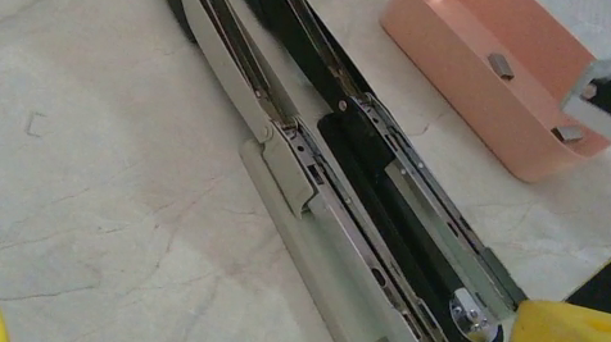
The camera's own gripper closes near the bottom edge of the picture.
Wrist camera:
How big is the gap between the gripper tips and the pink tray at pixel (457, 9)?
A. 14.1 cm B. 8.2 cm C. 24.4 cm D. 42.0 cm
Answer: D. 42.0 cm
